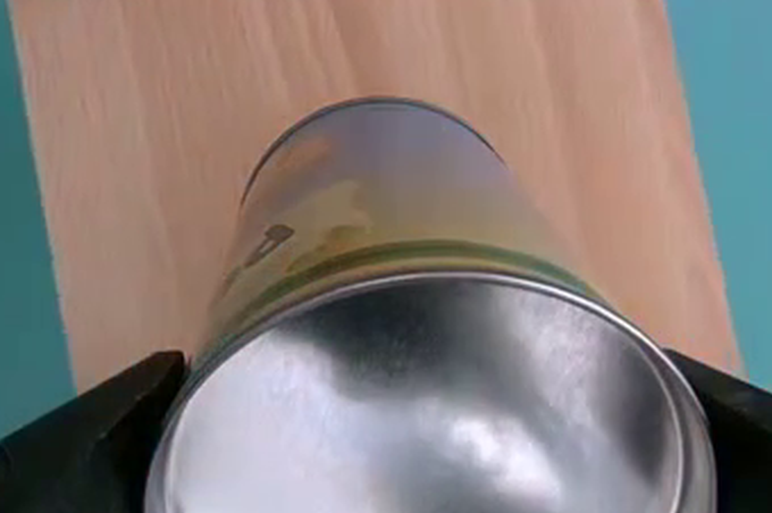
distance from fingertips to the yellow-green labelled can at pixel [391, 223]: 34 millimeters
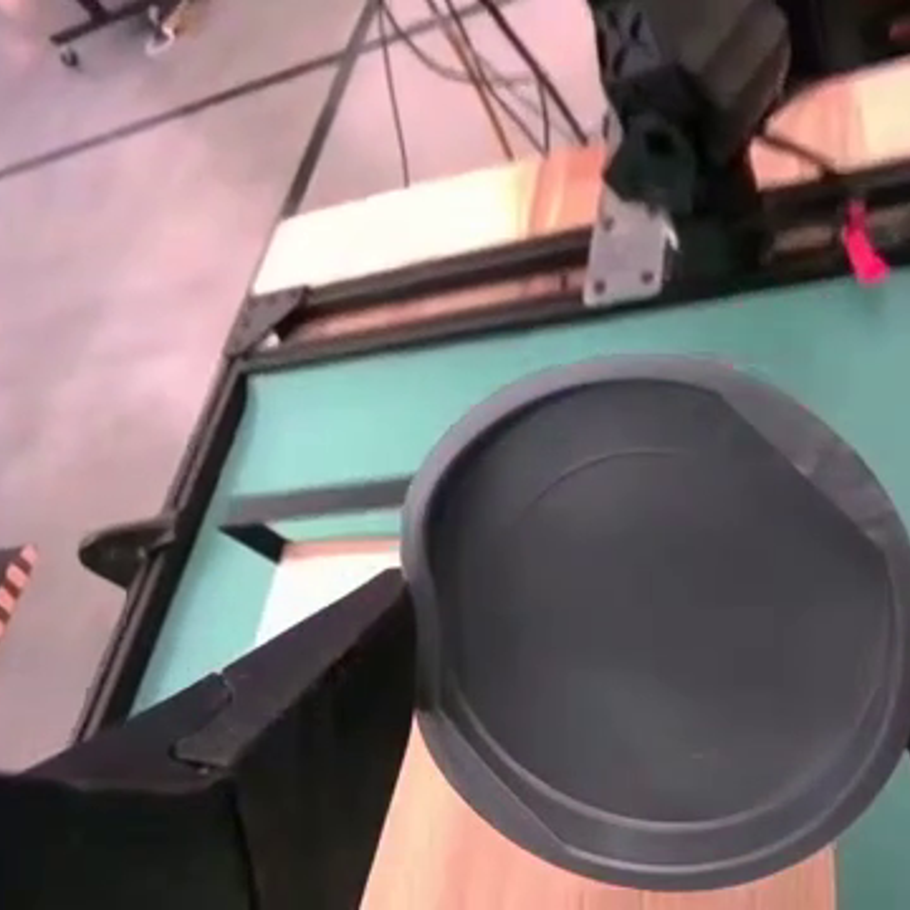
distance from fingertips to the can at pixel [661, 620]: 7 millimeters
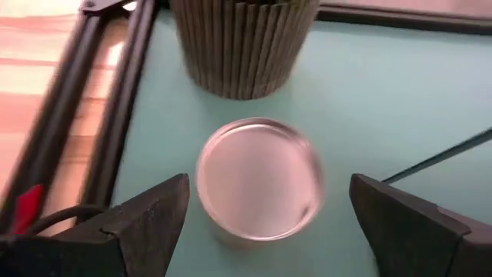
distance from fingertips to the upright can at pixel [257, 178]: 26 millimeters
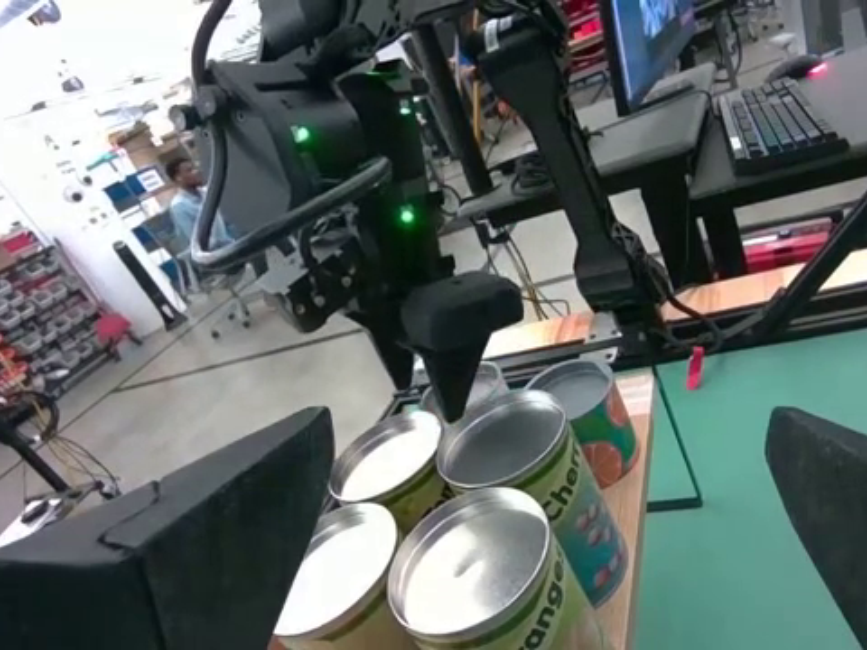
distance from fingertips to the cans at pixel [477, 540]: 137 millimeters
